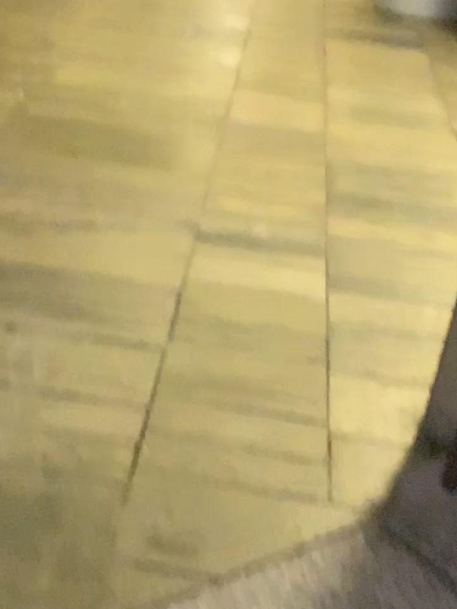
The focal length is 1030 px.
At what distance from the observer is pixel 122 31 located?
4014 millimetres

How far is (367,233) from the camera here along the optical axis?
8.31 feet

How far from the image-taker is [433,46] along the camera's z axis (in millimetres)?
4463

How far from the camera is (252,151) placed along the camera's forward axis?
9.72 feet

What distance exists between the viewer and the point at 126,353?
1868mm

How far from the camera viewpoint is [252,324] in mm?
2041

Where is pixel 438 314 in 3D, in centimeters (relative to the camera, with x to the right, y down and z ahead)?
(44, 2, 221)

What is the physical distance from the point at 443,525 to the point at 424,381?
49 centimetres

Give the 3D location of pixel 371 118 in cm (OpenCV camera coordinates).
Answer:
(46, -60, 340)

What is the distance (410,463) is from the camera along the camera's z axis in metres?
1.62

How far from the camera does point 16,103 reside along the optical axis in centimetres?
307

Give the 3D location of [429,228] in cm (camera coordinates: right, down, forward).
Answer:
(50, -19, 261)

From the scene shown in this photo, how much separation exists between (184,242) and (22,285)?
0.45 metres

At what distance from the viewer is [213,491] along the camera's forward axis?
5.08 ft
